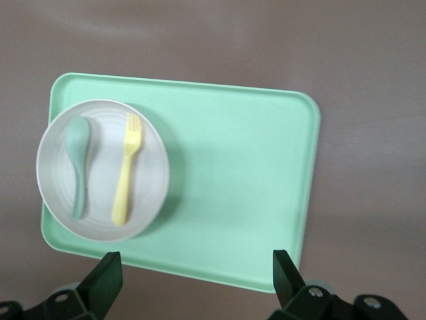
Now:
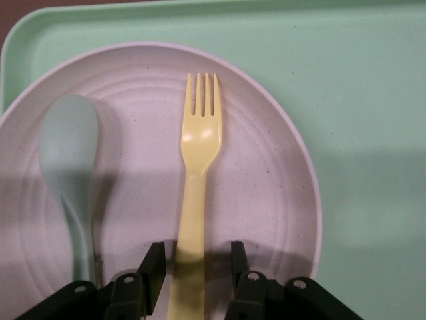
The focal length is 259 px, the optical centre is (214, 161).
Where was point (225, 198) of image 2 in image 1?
[141, 167]
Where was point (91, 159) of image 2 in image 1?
[85, 144]
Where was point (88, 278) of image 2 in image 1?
[81, 196]
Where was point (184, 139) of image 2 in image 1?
[124, 140]
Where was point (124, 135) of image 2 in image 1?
[101, 134]
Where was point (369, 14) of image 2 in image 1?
[214, 92]
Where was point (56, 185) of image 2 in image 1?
[71, 154]
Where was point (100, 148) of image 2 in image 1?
[90, 139]
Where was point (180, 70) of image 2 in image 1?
[125, 110]
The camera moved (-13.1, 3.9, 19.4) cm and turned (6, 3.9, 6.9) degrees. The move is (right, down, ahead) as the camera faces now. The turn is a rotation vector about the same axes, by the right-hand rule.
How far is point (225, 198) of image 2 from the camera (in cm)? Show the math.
In image 1: (141, 167)
Lens distortion: small
With the camera's turn undone = (141, 167) rotated by (-6, -3.9, -6.9) degrees = (124, 205)
Disparity in x = 124 - 225 = -101 px
Pixels from centre = 124 - 214 = -90 px
Depth = (focal length * move right - pixels from centre * move ahead) / disparity = (259 * (-13.1) - (-90) * 19.4) / (-101) = (-3392.9 - (-1746)) / (-101) = -1646.9 / (-101) = 16.3 cm
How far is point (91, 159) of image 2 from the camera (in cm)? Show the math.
In image 1: (85, 144)
Lens distortion: small
With the camera's turn undone = (85, 144) rotated by (-6, -3.9, -6.9) degrees = (62, 188)
Disparity in x = 62 - 91 = -29 px
Pixels from centre = 62 - 214 = -152 px
Depth = (focal length * move right - pixels from centre * move ahead) / disparity = (259 * (-13.1) - (-152) * 19.4) / (-29) = (-3392.9 - (-2948.8)) / (-29) = -444.1 / (-29) = 15.3 cm
